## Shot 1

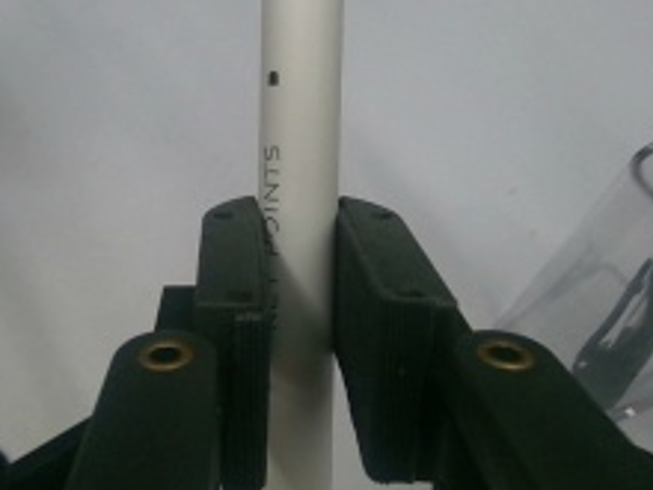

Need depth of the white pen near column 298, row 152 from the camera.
From the viewpoint of this photo, the white pen near column 298, row 152 is 83 millimetres away.
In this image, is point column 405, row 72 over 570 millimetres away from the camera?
no
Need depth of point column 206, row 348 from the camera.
From the viewpoint of this photo, point column 206, row 348 is 66 millimetres away.
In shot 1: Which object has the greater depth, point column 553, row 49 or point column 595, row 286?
For point column 553, row 49 versus point column 595, row 286, the deeper object is point column 553, row 49.
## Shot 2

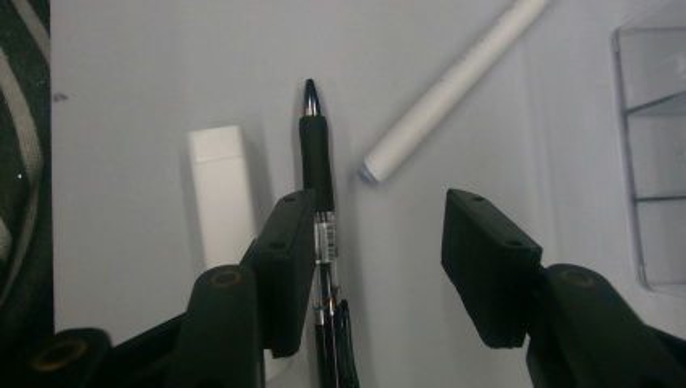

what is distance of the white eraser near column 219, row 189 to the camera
The white eraser near column 219, row 189 sits 125 millimetres from the camera.
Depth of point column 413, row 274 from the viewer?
The z-distance from the camera to point column 413, row 274 is 151 millimetres.
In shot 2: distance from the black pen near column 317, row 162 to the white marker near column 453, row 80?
Measured in 3D, the distance from the black pen near column 317, row 162 to the white marker near column 453, row 80 is 67 millimetres.
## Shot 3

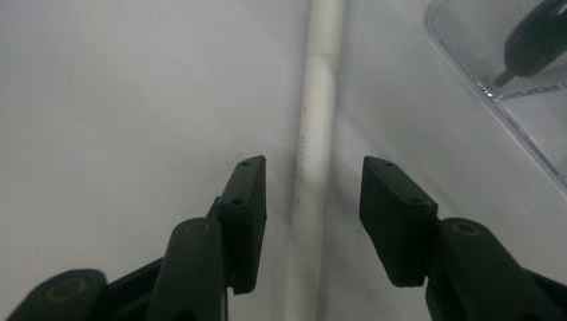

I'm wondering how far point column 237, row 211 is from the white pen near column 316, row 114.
The Euclidean distance from the white pen near column 316, row 114 to point column 237, row 211 measures 56 millimetres.
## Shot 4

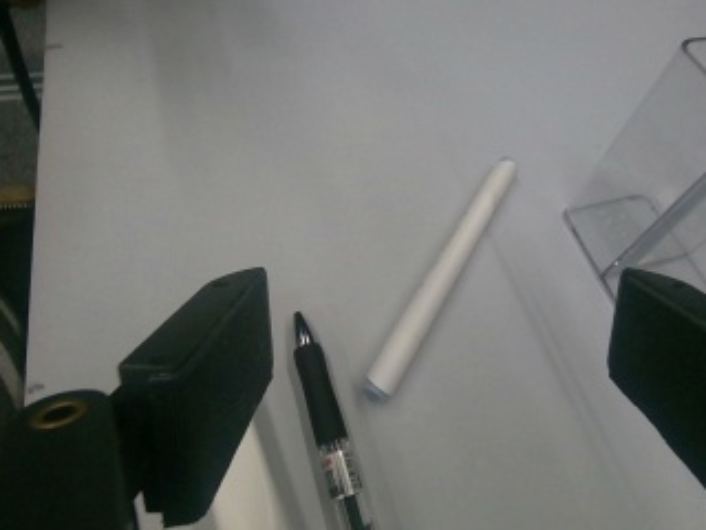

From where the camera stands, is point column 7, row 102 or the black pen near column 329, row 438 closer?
Of point column 7, row 102 and the black pen near column 329, row 438, the one in front from the camera's view is the black pen near column 329, row 438.
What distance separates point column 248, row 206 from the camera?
The distance from the camera to point column 248, row 206 comes out to 234 millimetres.
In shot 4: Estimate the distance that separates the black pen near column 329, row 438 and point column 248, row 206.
From the black pen near column 329, row 438 to point column 248, row 206 it is 116 millimetres.
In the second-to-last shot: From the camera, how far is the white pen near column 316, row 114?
The camera sees the white pen near column 316, row 114 at a depth of 109 millimetres.
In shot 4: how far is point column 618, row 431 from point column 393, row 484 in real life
As the crow flies, point column 393, row 484 to point column 618, row 431 is 98 millimetres.
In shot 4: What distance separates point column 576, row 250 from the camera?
The estimated depth of point column 576, row 250 from the camera is 238 millimetres.
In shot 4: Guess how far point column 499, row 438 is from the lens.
Point column 499, row 438 has a depth from the camera of 188 millimetres.
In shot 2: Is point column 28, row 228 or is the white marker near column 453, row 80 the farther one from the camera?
In terms of distance to the camera, between point column 28, row 228 and the white marker near column 453, row 80 the larger belongs to point column 28, row 228.
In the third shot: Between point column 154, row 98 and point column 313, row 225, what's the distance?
The vector from point column 154, row 98 to point column 313, row 225 has a length of 83 millimetres.
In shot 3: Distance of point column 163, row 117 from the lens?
The estimated depth of point column 163, row 117 from the camera is 120 millimetres.
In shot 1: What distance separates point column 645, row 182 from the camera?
The photo places point column 645, row 182 at a depth of 150 millimetres.
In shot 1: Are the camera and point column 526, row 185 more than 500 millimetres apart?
no
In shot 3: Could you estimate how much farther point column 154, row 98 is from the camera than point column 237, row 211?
The camera's distance to point column 154, row 98 is greater than its distance to point column 237, row 211 by 53 millimetres.
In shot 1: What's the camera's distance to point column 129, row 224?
The scene depth at point column 129, row 224 is 243 millimetres.
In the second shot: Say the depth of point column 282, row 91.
The range from the camera to point column 282, row 91 is 149 millimetres.
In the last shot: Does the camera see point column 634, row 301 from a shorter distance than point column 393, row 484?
yes
